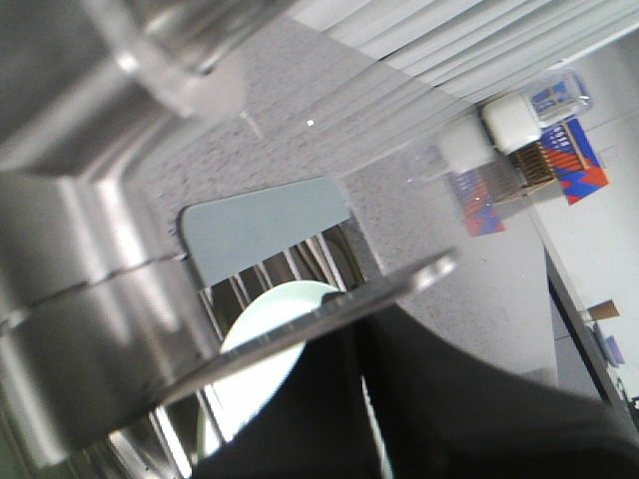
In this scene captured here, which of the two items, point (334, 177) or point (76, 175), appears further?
point (334, 177)

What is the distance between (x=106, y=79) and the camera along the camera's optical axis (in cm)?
9.2

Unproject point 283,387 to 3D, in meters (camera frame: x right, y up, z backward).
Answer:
(-0.005, -0.029, -0.085)

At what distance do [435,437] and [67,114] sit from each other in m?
0.08

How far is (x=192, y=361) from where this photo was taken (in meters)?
0.10

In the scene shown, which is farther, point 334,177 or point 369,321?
point 334,177

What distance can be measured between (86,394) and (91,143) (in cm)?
5.1

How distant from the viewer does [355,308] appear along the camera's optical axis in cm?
8.9

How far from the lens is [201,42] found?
95 millimetres

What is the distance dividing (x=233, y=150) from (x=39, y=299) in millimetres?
229

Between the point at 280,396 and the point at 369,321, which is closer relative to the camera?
the point at 280,396

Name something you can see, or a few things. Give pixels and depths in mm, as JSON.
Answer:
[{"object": "steel faucet", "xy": [91, 200], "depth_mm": 108}, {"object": "plate", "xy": [256, 384], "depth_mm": 288}, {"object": "flat steel lever", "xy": [399, 284], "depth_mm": 83}]

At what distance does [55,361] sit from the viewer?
0.328 ft

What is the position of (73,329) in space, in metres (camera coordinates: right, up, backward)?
(-0.046, -0.022, -0.098)

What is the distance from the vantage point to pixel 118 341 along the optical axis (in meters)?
0.10

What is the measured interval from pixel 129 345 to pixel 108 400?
1.2 centimetres

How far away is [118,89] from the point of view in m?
0.09

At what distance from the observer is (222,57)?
100 millimetres
